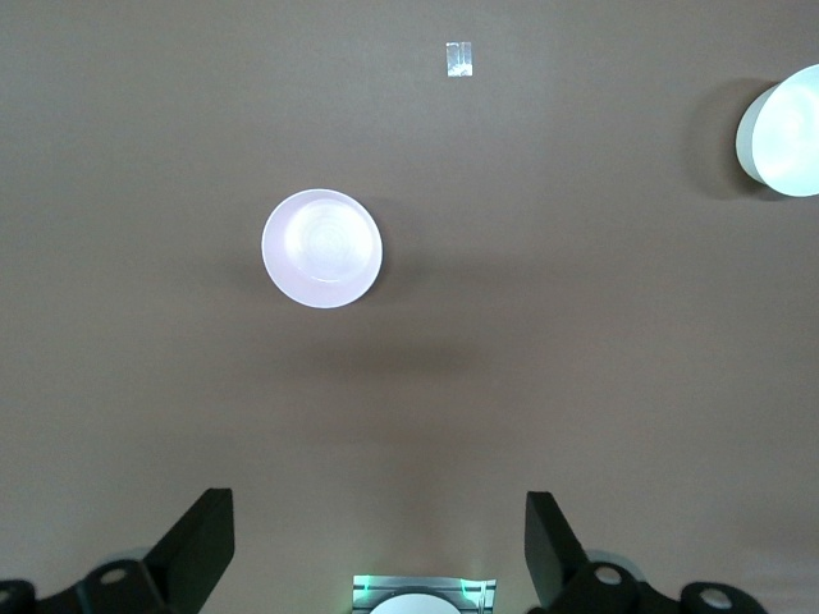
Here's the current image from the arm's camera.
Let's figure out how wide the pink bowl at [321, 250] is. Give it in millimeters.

approx. 124mm

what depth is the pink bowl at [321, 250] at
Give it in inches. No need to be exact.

approx. 21in

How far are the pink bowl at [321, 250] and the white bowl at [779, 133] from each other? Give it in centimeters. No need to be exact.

approx. 46cm

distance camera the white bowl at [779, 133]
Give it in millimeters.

approx. 465mm

